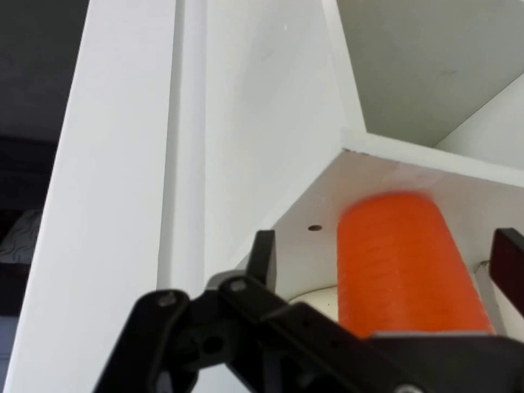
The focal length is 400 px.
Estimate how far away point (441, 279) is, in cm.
17.3
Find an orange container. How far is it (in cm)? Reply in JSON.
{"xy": [407, 291], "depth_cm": 16.9}
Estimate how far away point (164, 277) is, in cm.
42.8
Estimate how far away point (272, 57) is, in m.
0.32
